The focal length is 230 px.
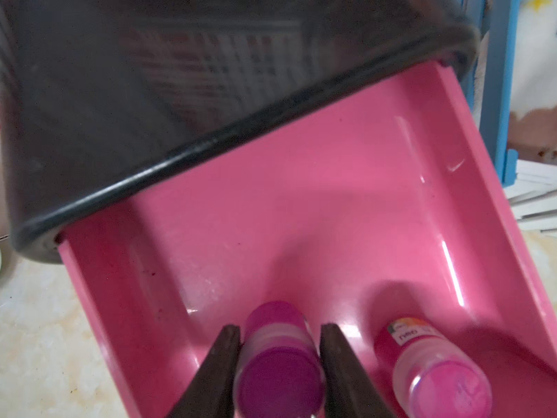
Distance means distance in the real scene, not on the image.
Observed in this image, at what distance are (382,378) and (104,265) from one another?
0.142 m

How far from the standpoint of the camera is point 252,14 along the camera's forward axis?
80 millimetres

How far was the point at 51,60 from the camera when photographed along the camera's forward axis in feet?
0.283

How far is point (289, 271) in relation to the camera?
123 mm

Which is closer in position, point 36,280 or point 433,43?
point 433,43

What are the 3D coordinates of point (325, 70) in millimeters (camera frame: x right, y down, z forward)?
(15, -40, 73)

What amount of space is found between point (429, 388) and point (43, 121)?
0.168 m

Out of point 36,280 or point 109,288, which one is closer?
point 109,288

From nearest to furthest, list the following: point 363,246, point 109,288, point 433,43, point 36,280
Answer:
1. point 433,43
2. point 109,288
3. point 363,246
4. point 36,280

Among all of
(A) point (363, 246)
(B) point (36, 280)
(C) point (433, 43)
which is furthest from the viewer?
(B) point (36, 280)

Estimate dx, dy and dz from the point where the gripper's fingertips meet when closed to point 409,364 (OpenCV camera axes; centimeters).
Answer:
(5.4, 1.1, 0.2)

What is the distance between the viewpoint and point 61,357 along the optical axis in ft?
0.830

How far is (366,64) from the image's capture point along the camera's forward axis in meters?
0.072

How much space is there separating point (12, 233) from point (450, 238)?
17.9cm

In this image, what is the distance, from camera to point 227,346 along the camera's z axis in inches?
3.22

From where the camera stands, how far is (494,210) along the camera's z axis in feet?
0.308

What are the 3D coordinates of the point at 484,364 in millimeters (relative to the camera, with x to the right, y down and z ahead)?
(99, 69, 113)

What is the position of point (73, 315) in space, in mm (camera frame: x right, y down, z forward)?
(-227, 110, 261)

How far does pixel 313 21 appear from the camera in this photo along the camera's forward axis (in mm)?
77

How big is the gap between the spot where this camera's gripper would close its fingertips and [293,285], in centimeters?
3.1

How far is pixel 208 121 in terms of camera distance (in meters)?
0.074

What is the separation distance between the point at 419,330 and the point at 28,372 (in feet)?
1.250

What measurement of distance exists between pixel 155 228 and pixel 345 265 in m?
0.100

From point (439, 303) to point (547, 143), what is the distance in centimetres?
15.9

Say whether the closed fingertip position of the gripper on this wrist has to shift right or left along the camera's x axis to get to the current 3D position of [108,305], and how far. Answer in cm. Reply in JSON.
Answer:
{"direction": "left", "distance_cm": 7.2}

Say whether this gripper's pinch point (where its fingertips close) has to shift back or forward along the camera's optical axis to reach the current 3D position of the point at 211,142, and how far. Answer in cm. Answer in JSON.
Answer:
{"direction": "back", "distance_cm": 2.3}

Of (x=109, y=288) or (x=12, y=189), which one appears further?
(x=109, y=288)
